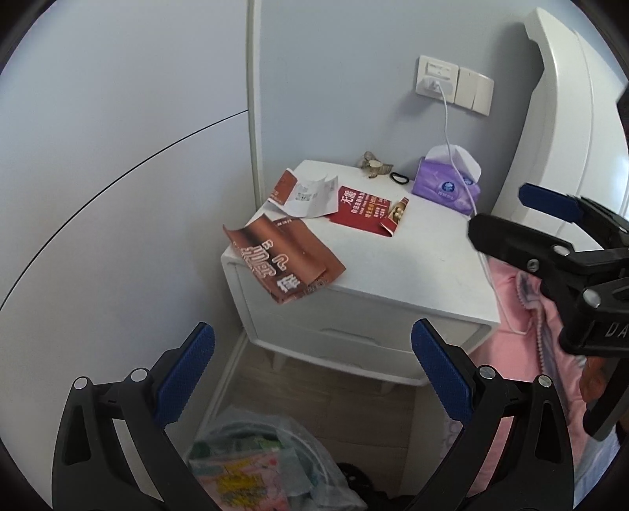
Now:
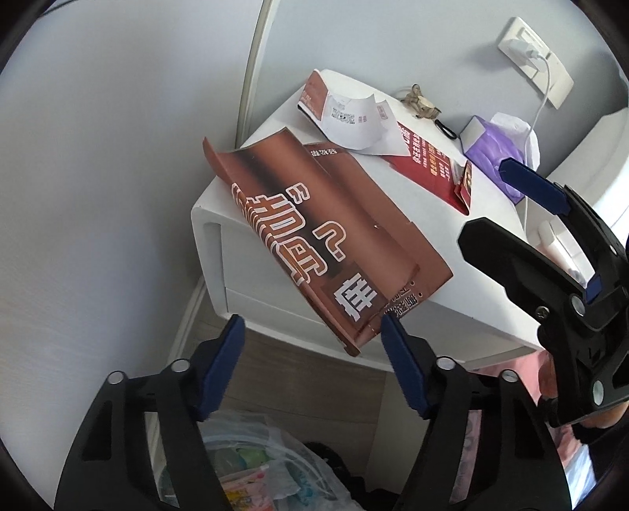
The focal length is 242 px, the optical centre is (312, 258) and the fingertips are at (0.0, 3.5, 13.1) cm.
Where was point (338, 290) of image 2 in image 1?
[279, 281]
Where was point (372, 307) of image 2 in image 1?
[297, 288]
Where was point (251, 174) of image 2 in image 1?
[246, 239]
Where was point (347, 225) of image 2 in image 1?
[290, 254]
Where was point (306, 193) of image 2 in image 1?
[271, 244]
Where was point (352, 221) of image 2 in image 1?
[293, 252]
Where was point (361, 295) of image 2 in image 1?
[291, 283]
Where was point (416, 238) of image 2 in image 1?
[327, 255]
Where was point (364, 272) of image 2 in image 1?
[295, 273]
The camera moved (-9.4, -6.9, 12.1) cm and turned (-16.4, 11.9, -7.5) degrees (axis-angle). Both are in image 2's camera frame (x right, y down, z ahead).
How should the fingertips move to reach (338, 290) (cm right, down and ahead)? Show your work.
Same point in image 1: (279, 281)
Lens distortion: small
Corrected for the turn = (279, 281) rotated by (16.4, -11.9, 7.5) degrees = (226, 202)
Shift in x = 226 − 338 = -112 px
Pixels from centre = 226 − 312 = -86 px
Depth = (focal length × move right − pixels from centre × move ahead) ÷ shift = (242 × (-9.4) − (-86) × 12.1) ÷ (-112) = (-2274.8 − (-1040.6)) ÷ (-112) = -1234.2 ÷ (-112) = 11.0 cm
Right of the camera = (x − centre x) × depth ÷ focal length = (338 − 312) × 11.0 ÷ 242 = 1.2 cm
Down from the camera = (y − centre y) × depth ÷ focal length = (290 − 258) × 11.0 ÷ 242 = 1.5 cm
From the fingertips = (right, down, depth) − fingertips = (1.2, 1.5, 11.0) − (0.0, 3.5, 13.1) = (1.2, -2.0, -2.1) cm
Is that point where the fingertips would close? no
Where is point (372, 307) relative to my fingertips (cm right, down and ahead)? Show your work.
Same point in image 1: (297, 288)
Lens distortion: small
Corrected for the turn = (297, 288) rotated by (16.4, -11.9, 7.5) degrees = (245, 212)
Shift in x = 245 − 372 = -127 px
Pixels from centre = 245 − 312 = -67 px
Depth = (focal length × move right − pixels from centre × move ahead) ÷ shift = (242 × (-9.4) − (-67) × 12.1) ÷ (-127) = (-2274.8 − (-810.7)) ÷ (-127) = -1464.1 ÷ (-127) = 11.5 cm
Right of the camera ≈ 3.0 cm
Down from the camera ≈ 2.4 cm
From the fingertips = (right, down, depth) − fingertips = (3.0, 2.4, 11.5) − (0.0, 3.5, 13.1) = (3.0, -1.1, -1.6) cm
Is that point where the fingertips would close? maybe
